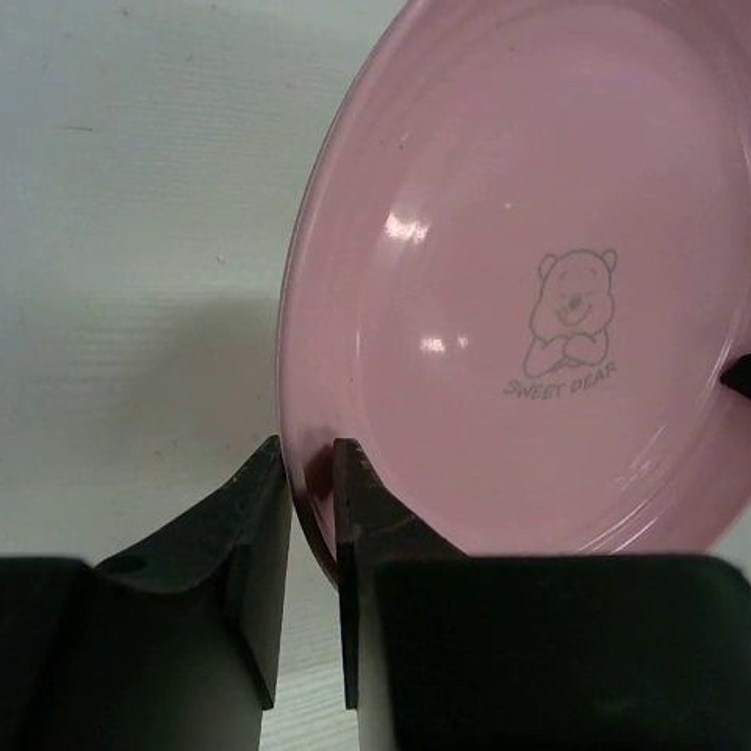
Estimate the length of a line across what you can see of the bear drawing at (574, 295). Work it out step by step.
Physical span ≈ 3.6 cm
Edge pixels: (564, 370), (581, 249)
Apparent span = √((581 - 564)² + (370 - 249)²) = 122 px
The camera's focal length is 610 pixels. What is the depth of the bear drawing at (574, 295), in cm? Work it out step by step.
Distance from the camera = focal length × physical span / apparent span = 610 × 3.6 / 122 = 18.0 cm
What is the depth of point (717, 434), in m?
0.216
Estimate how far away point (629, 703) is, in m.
0.030
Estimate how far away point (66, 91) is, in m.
0.266
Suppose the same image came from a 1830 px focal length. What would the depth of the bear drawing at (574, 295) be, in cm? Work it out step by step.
Distance from the camera = focal length × physical span / apparent span = 1830 × 3.6 / 122 = 54.0 cm
